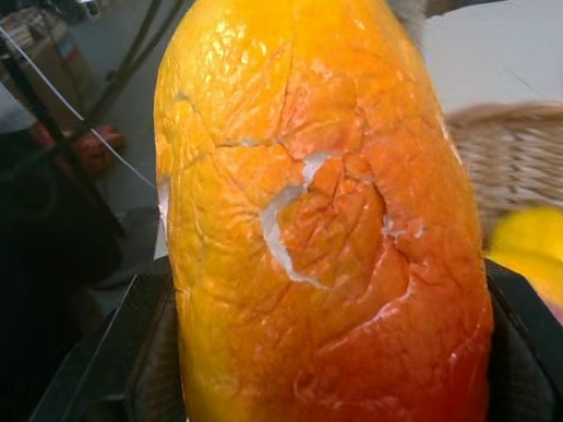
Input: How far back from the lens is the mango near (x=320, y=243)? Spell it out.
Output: six centimetres
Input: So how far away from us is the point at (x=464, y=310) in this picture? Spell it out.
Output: six centimetres
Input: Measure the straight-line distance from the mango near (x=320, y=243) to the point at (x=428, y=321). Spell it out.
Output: two centimetres
